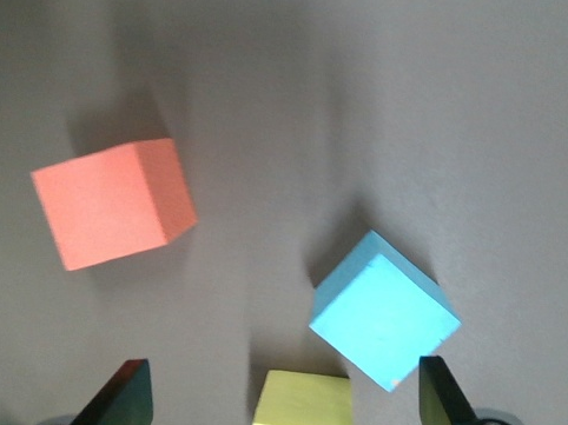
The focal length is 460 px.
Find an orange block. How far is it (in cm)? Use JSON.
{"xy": [112, 204], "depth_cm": 24.4}
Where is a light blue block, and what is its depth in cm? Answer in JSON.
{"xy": [383, 311], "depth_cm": 24.7}
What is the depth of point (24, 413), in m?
0.340
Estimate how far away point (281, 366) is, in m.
0.321
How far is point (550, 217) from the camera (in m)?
0.295
